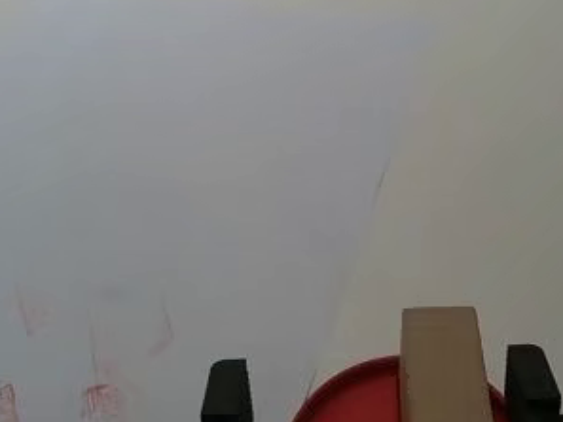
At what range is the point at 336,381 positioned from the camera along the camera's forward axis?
0.211 m

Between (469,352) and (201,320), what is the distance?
10.4 cm

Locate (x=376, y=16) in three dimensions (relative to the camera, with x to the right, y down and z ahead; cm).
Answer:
(4.6, -9.4, 35.5)

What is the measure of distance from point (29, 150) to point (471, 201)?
0.181 m

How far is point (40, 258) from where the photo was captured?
0.903 feet

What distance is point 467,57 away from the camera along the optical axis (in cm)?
32.5

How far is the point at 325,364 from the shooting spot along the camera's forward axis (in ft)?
0.760

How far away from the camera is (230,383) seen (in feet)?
0.565

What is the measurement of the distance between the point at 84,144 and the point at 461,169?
0.154m

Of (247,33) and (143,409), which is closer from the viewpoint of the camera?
(143,409)

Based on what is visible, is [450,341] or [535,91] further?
[535,91]

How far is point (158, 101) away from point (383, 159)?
0.106 meters

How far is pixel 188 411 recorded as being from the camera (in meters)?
0.226

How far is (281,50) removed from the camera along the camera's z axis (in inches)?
13.59

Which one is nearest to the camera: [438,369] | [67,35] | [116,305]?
[438,369]

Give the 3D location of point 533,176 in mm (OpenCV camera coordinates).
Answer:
(95, -13, 273)

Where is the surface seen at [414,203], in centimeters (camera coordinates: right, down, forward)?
(4.9, -0.3, 27.3)

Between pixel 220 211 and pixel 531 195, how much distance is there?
0.115 m

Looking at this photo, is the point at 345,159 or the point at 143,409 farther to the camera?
the point at 345,159

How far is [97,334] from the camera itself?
0.822 ft

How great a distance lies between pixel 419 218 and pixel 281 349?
0.071 metres

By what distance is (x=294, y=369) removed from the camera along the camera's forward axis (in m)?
0.232

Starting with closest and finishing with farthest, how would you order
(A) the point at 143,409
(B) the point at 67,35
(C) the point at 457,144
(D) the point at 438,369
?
(D) the point at 438,369
(A) the point at 143,409
(C) the point at 457,144
(B) the point at 67,35
